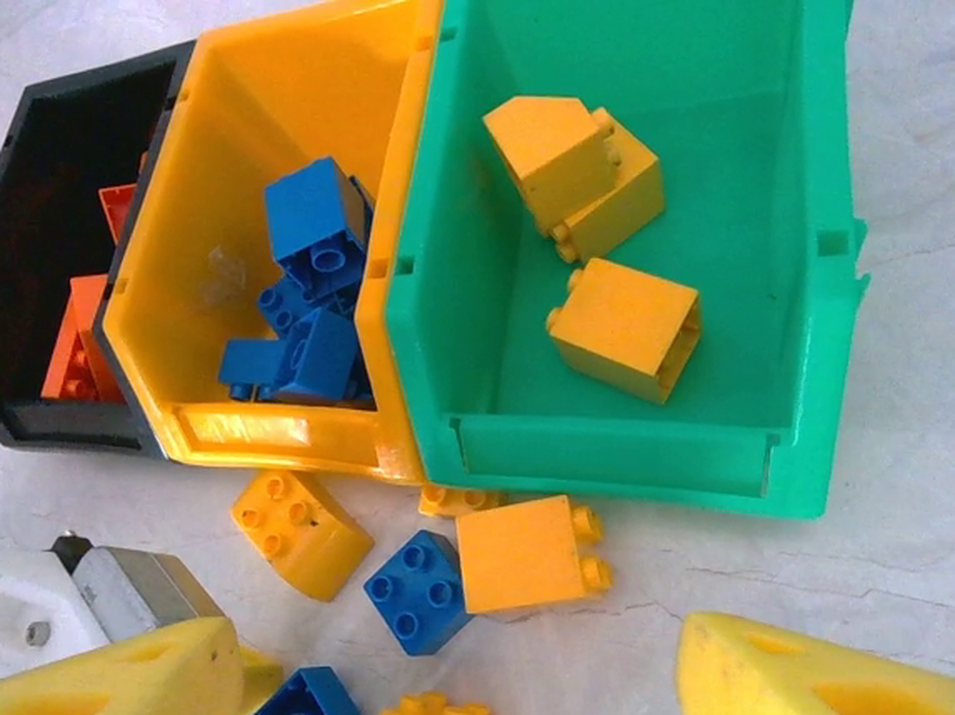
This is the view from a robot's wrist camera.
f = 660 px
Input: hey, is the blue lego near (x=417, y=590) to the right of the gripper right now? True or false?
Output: false
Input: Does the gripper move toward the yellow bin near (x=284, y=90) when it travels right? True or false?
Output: false
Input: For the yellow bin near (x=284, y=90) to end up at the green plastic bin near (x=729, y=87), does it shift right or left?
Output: right
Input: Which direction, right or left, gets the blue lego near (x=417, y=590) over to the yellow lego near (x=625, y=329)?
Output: right
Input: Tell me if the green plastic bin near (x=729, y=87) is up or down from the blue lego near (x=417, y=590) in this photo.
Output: up
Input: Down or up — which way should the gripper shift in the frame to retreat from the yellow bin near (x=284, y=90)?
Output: down
